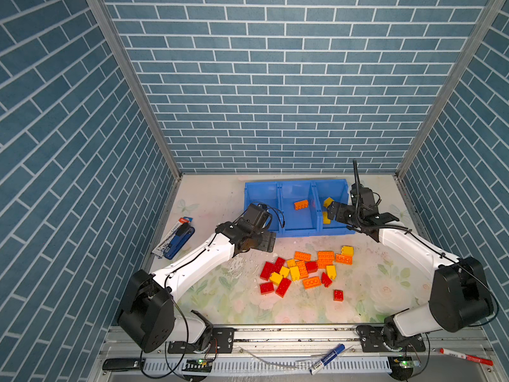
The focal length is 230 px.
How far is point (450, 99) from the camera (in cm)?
92.7
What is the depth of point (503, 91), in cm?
70.0
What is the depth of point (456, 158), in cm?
89.6
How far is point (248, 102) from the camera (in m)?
0.972
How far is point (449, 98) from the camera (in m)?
0.928
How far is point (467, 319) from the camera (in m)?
0.441
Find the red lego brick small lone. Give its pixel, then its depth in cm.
(338, 295), 83.6 cm
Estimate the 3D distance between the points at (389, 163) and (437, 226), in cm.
39.6
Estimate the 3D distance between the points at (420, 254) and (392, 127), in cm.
74.1
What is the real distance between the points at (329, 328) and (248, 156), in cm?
83.6
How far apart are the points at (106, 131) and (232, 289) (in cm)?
68.7
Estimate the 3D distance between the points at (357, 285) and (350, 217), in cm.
29.1
